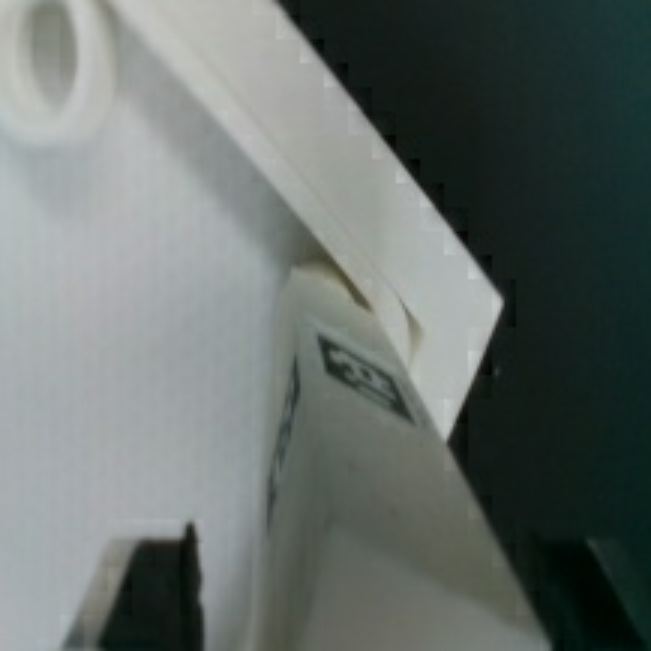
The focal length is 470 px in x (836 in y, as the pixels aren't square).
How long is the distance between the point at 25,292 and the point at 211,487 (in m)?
0.077

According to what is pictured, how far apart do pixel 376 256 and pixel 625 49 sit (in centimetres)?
11.7

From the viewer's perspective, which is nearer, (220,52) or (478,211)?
(220,52)

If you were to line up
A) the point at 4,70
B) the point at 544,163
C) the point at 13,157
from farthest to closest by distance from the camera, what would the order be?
the point at 544,163, the point at 13,157, the point at 4,70

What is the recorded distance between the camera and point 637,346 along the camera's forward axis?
0.202 metres

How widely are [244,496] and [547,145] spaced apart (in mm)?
144

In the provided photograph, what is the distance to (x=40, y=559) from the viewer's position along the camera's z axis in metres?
0.183

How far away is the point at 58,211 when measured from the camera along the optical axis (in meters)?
0.169

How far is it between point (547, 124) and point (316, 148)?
98 millimetres

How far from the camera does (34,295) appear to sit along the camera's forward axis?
17.1cm

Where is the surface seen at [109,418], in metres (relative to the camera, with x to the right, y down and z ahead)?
(-0.081, 0.020, 0.179)

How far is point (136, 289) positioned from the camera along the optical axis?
17.5cm

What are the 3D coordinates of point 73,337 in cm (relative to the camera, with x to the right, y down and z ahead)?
(-9.2, 0.2, 17.5)

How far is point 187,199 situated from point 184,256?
0.012 meters

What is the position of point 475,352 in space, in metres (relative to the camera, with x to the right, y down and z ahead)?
(0.052, 0.005, 0.165)

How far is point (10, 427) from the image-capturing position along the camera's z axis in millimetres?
176

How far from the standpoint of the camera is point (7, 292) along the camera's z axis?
0.170 meters

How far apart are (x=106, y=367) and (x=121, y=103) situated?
0.054 meters

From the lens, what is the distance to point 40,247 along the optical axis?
0.170 m

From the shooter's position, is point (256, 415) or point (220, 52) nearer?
point (220, 52)

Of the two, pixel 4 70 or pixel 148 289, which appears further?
pixel 148 289

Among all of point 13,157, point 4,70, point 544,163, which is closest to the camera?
point 4,70

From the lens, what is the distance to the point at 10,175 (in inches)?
6.51
